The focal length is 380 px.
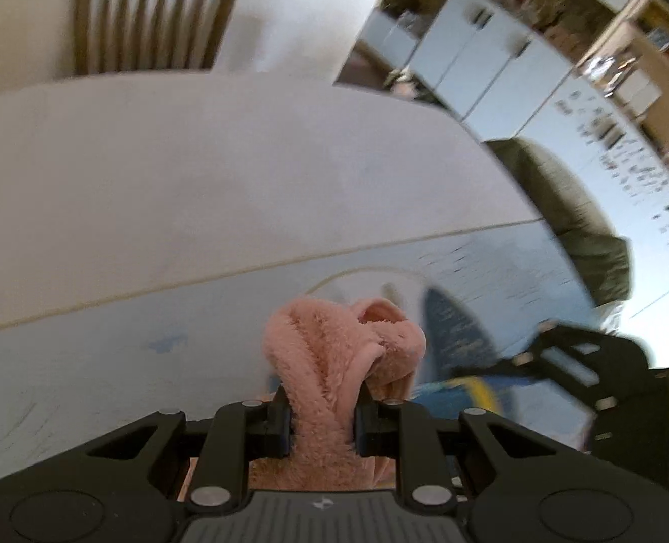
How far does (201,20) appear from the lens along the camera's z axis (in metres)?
0.85

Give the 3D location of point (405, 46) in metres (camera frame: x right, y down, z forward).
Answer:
(0.521, -1.635, 2.343)

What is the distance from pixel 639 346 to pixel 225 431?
238 millimetres

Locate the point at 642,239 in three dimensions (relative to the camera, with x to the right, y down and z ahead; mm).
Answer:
(1565, -194, 1433)

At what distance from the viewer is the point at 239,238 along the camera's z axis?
0.30 meters

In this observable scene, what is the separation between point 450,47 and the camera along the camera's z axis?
81.65 inches

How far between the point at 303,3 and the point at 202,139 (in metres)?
0.98

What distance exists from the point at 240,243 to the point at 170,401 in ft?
0.46

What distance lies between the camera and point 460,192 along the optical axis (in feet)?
1.63

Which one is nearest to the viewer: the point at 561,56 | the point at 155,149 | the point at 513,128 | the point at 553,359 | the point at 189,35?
the point at 553,359

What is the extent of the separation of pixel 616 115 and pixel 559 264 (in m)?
1.61

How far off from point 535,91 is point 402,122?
5.797 ft

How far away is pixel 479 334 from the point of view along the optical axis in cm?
35.7

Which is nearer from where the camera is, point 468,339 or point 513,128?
point 468,339

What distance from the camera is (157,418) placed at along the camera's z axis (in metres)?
0.09

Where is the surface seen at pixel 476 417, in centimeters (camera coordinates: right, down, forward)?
(3.8, 3.8, 9.0)

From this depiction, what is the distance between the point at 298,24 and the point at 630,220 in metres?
1.76

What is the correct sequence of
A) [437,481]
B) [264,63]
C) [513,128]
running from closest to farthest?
1. [437,481]
2. [264,63]
3. [513,128]

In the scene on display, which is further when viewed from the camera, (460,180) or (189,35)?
(189,35)

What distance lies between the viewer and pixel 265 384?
241 mm

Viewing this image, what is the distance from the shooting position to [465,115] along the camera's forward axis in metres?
2.15

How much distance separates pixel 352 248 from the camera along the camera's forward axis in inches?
13.63

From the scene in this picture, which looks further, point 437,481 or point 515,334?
point 515,334
